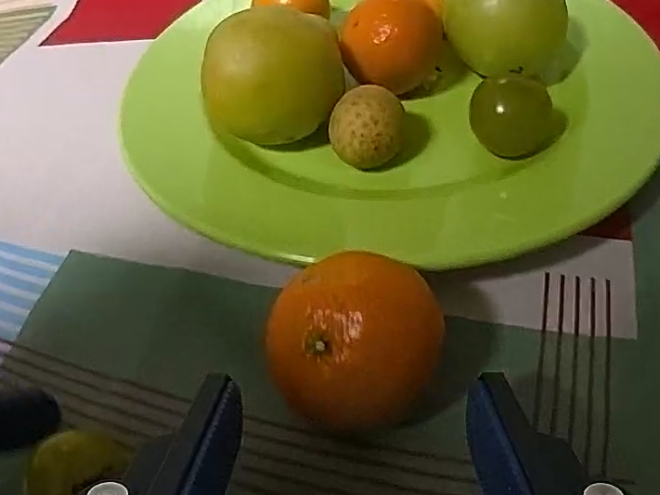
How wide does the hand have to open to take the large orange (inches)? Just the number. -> 1.5
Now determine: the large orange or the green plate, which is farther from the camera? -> green plate
